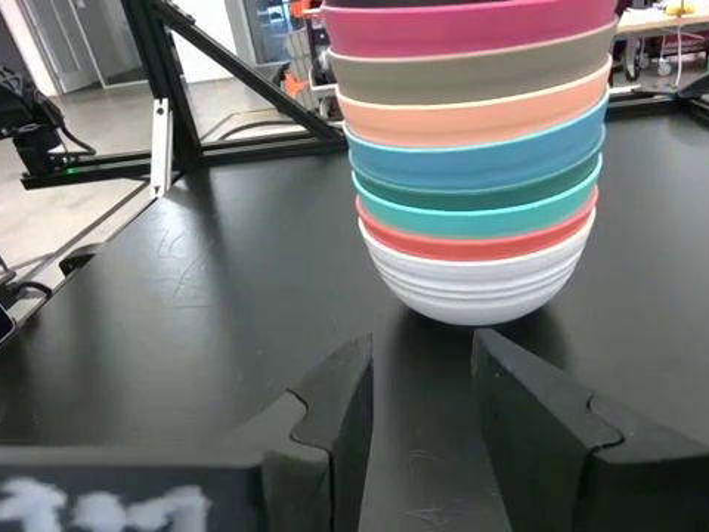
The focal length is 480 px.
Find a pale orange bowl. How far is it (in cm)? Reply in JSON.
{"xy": [489, 120], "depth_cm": 22.1}
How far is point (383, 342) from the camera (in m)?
0.337
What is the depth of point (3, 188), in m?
4.251
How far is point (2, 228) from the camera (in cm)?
348.9
